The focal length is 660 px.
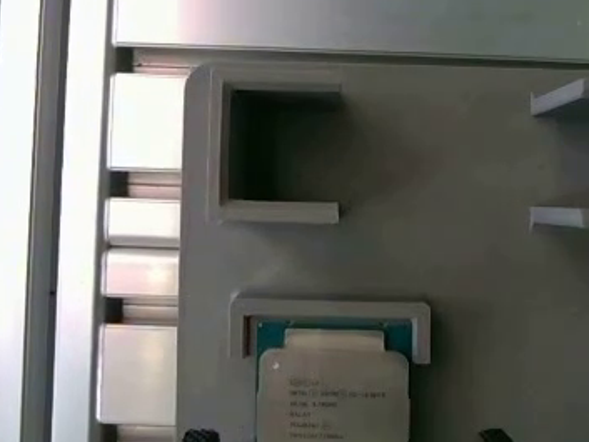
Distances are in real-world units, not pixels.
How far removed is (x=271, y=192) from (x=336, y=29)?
56 mm

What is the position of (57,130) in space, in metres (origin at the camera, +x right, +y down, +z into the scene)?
(-0.076, -0.029, 0.214)

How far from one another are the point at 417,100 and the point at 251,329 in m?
0.085

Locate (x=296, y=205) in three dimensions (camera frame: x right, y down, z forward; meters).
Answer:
(0.001, -0.004, 0.166)

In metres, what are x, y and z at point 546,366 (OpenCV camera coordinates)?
(0.078, 0.045, 0.203)

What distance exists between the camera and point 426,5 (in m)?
0.204

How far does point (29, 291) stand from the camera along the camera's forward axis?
0.215 metres

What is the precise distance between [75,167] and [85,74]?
0.030 m

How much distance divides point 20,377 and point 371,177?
5.00 inches

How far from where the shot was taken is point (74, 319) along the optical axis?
215 millimetres

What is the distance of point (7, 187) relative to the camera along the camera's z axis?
0.212 m

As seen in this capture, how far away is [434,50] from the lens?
0.205m

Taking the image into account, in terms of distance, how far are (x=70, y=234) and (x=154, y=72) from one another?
5.8 centimetres

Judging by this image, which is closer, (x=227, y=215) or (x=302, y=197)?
(x=227, y=215)

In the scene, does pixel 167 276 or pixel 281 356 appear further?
pixel 167 276

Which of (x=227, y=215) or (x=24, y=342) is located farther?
(x=24, y=342)

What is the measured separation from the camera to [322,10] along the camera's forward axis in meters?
0.206

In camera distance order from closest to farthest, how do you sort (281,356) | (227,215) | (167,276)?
1. (227,215)
2. (281,356)
3. (167,276)

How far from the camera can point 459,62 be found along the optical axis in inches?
8.11

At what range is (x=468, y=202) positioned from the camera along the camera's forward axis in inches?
7.92

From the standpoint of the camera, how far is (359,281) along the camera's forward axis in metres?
0.203

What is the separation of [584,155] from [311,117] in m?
0.086

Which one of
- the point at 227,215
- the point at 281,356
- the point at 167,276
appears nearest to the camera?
the point at 227,215
